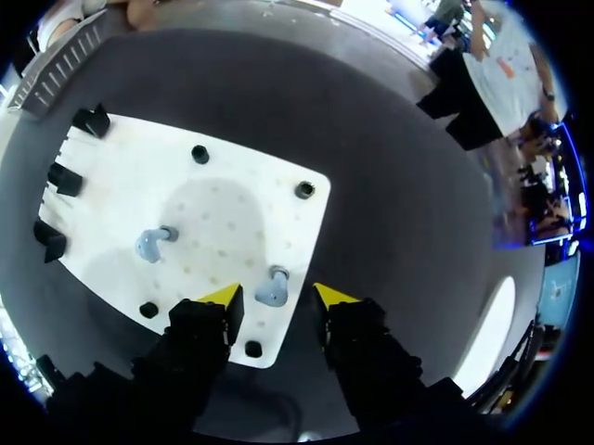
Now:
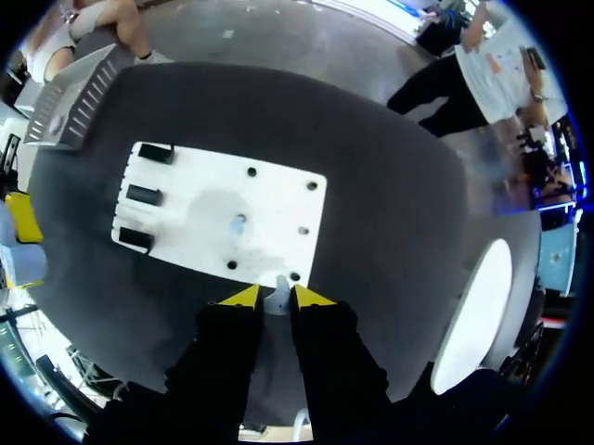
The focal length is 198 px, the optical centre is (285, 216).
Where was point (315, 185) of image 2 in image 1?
[310, 189]
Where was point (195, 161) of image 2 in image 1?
[133, 136]
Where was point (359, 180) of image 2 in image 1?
[378, 189]
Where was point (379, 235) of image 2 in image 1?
[399, 277]
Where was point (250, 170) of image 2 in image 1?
[196, 150]
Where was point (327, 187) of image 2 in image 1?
[329, 194]
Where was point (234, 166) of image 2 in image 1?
[181, 145]
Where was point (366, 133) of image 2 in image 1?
[387, 126]
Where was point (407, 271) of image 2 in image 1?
[427, 324]
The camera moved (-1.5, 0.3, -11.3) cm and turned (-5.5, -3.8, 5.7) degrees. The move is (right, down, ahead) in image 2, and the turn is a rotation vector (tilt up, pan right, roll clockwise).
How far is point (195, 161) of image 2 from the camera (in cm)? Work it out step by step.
In image 1: (133, 136)
Lens distortion: too large to triangulate
Depth ≈ 23.6 cm
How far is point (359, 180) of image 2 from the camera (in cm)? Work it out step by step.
In image 1: (378, 189)
Lens distortion: too large to triangulate
Depth ≈ 26.9 cm
